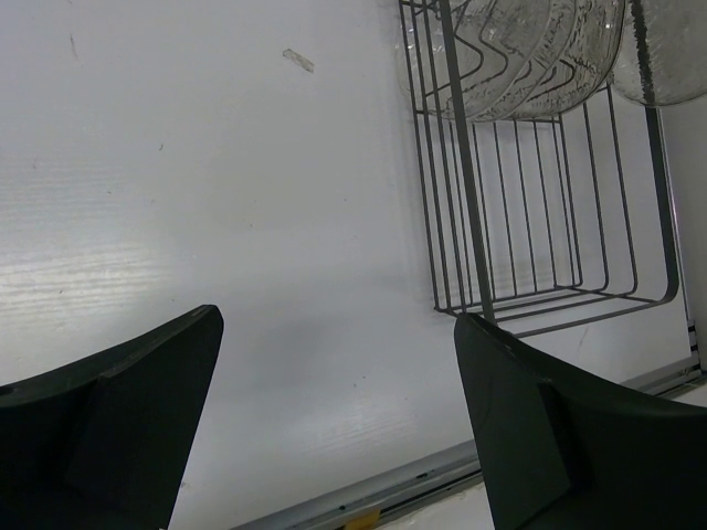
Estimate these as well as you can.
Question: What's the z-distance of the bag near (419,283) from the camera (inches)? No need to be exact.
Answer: No bag in view

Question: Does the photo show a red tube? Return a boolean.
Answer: False

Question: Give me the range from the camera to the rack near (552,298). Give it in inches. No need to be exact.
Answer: 20 inches

